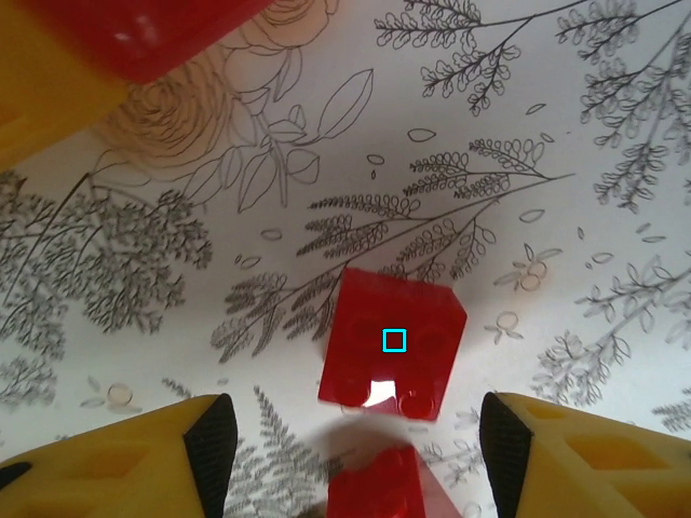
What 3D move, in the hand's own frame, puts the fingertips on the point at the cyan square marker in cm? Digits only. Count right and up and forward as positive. [+0.9, +0.9, +1.4]
